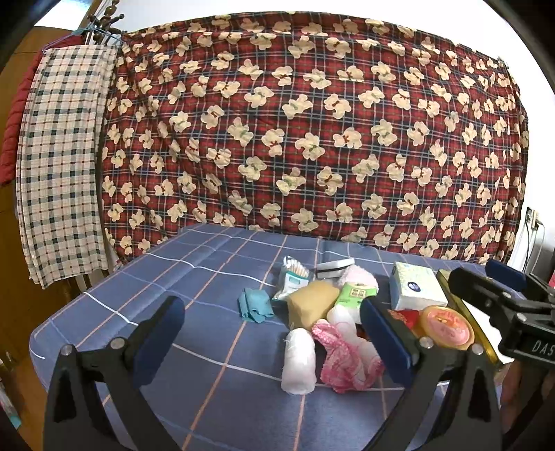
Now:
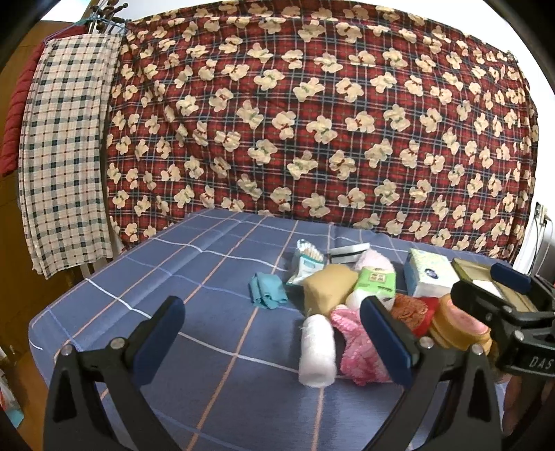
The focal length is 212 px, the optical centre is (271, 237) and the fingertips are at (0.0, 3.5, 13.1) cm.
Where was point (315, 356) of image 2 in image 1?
[296, 366]
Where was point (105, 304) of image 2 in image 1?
[104, 317]
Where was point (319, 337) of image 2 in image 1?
[300, 349]
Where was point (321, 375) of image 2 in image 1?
[302, 383]
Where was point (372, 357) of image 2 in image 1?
[349, 368]
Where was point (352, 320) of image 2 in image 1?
[331, 333]
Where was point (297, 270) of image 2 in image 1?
[283, 286]
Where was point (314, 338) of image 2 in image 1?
[295, 350]
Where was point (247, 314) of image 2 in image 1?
[236, 328]
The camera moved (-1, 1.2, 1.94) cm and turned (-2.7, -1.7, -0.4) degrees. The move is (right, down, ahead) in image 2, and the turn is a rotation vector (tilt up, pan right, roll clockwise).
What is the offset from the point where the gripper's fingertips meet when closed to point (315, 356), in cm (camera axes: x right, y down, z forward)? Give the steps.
Same point in image 1: (296, 366)
Lens distortion: too large to triangulate
Depth: about 15.8 cm
Right of the camera: about 3.7 cm
Down from the camera: about 10.2 cm
From the fingertips = (right, down, depth) - fingertips = (3.7, 10.2, 15.8) - (0.0, 3.5, 13.1) = (3.7, 6.7, 2.7) cm
Is that point where the fingertips would close? no
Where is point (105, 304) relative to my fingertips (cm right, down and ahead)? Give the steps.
Same point in image 1: (104, 317)
Lens distortion: too large to triangulate
Depth: about 20.4 cm
Right of the camera: about -21.7 cm
Down from the camera: about 8.7 cm
From the fingertips = (right, down, depth) - fingertips = (-21.7, 8.7, 20.4) - (0.0, 3.5, 13.1) = (-21.7, 5.2, 7.3) cm
Is that point where the fingertips would close? no
